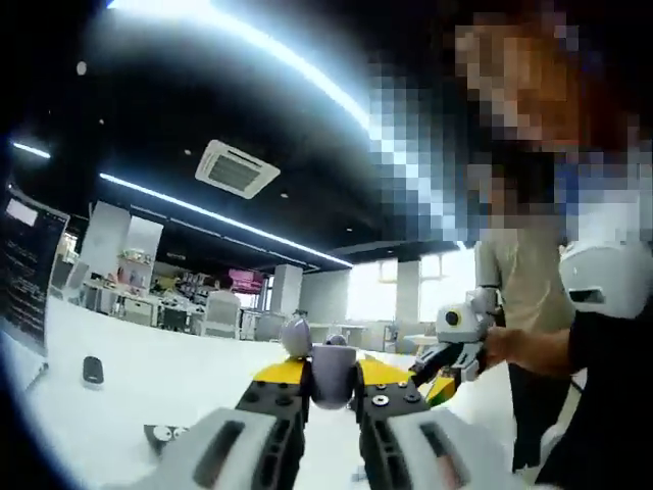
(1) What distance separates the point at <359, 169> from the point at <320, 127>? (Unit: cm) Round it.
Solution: Approx. 70 cm.
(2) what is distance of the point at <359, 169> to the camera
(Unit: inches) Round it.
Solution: Approx. 91 in.
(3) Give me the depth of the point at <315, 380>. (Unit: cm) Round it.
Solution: Approx. 10 cm.
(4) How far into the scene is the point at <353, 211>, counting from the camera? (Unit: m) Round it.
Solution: Approx. 3.08 m.
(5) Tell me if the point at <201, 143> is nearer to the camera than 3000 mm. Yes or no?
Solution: Yes.
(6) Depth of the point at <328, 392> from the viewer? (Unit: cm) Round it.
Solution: Approx. 9 cm.
